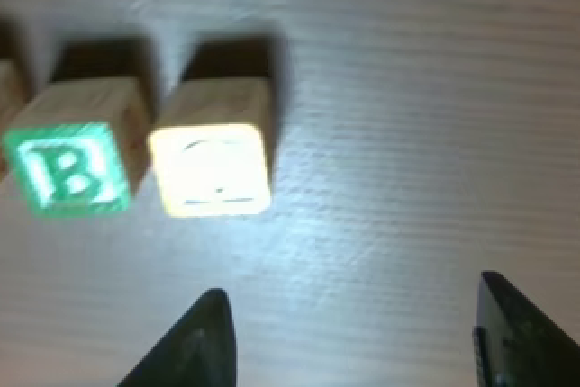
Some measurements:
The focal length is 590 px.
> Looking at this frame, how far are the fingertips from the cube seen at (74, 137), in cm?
roughly 10.0 centimetres
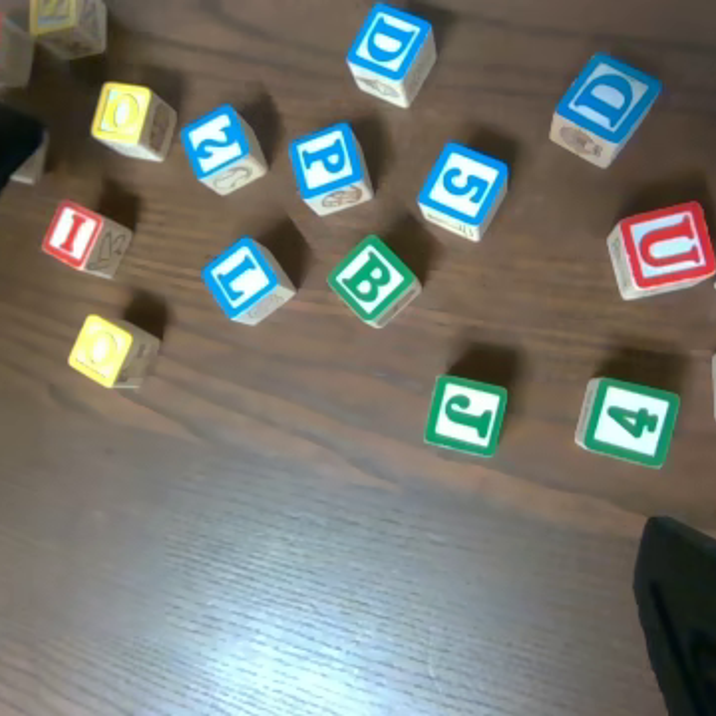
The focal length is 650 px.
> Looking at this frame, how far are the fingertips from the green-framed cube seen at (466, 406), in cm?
roughly 19.6 centimetres
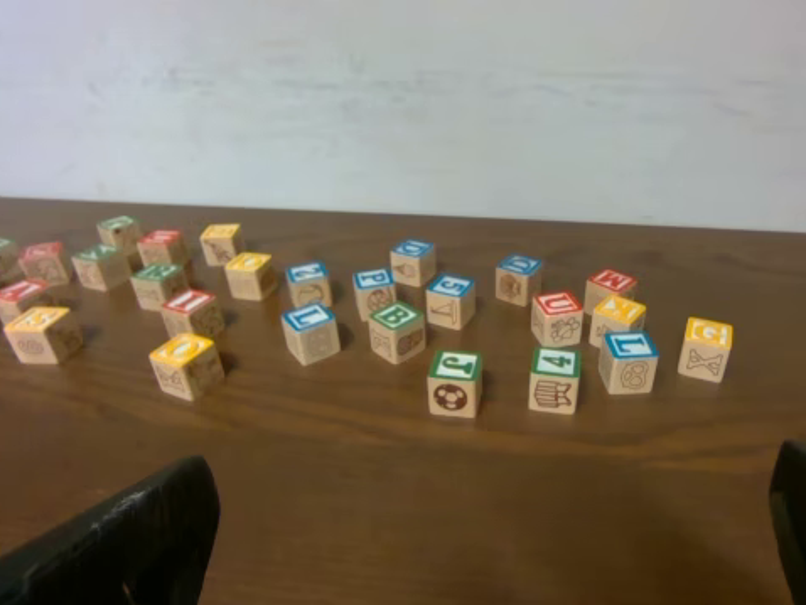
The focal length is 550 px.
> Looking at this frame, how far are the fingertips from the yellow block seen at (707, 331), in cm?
roughly 32.4 centimetres
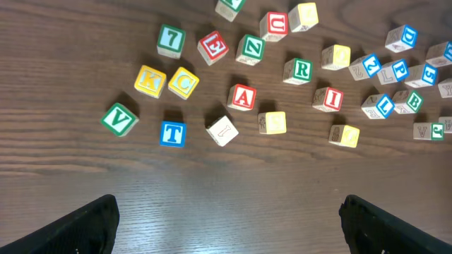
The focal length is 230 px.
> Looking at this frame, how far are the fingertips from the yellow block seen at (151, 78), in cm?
roughly 22.6 centimetres
